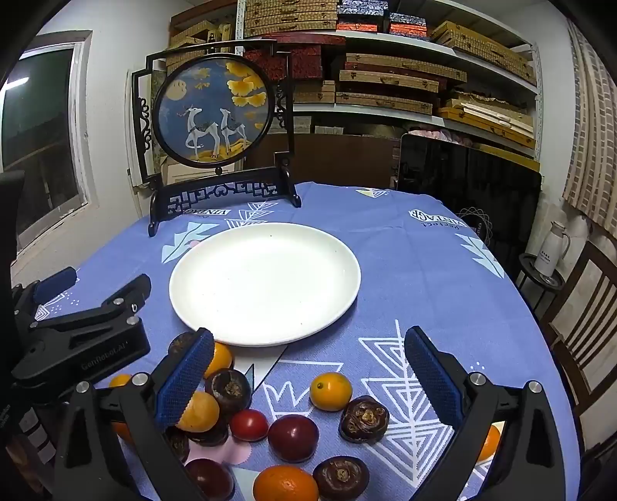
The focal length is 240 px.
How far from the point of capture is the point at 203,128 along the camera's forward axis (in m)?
0.462

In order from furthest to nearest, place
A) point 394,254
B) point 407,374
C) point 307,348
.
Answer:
point 394,254 > point 307,348 > point 407,374

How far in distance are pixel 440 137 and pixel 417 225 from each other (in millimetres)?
937

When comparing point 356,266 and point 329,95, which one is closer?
point 356,266

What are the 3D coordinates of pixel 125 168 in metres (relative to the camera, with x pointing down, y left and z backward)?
(-0.584, 1.142, -1.051)

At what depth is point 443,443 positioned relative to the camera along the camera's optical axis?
0.136 m

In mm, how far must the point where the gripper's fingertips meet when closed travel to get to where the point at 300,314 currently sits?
148

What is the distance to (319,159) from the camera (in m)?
1.199

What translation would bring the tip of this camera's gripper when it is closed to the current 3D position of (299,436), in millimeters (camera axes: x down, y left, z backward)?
(87, 9, -7)

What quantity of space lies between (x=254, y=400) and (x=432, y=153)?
125.4 centimetres

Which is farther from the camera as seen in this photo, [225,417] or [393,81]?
[393,81]

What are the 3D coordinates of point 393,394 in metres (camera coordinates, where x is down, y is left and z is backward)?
(0.124, -0.079, -0.190)

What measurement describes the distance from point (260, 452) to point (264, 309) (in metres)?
0.168

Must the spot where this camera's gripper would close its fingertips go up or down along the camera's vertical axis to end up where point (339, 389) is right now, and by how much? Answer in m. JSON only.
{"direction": "down", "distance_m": 0.065}

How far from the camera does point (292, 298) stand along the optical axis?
0.977 feet

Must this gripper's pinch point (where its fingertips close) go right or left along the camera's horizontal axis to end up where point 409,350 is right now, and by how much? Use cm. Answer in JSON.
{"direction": "right", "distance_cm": 4.7}

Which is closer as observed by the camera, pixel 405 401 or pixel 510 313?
pixel 405 401

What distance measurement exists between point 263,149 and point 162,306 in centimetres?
116.4

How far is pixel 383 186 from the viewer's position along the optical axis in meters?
1.201

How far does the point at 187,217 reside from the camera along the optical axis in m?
0.532

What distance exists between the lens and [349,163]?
1.180m

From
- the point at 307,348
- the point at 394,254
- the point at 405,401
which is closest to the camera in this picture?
the point at 405,401

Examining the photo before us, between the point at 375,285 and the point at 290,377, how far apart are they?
178mm

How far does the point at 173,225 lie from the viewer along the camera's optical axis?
1.662 feet

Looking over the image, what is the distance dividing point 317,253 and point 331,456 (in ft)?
0.942

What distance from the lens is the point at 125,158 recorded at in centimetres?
103.5

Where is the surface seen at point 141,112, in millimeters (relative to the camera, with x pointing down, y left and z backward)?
(-355, 397, -369)
